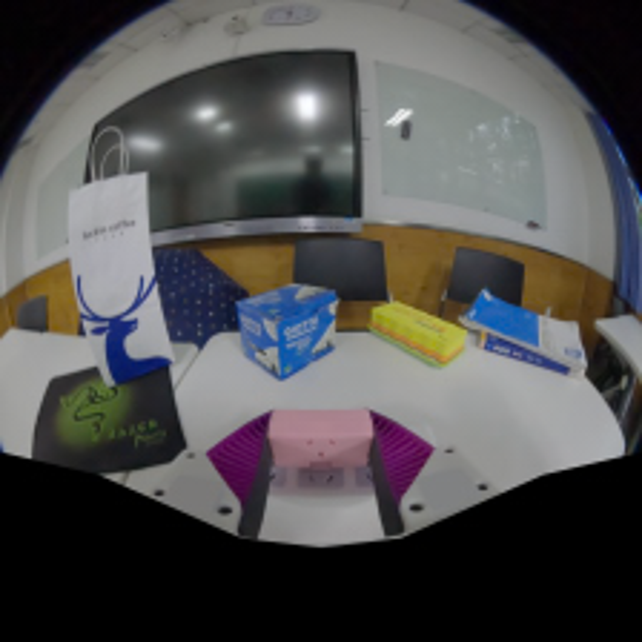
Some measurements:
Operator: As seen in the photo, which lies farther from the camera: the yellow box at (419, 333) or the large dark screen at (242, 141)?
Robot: I'd go with the large dark screen.
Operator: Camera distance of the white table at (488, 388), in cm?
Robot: 28.3 cm or so.
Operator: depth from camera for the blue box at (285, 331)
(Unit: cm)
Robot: 29.7 cm from the camera.
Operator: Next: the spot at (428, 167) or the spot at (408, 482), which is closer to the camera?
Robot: Should be the spot at (408, 482).
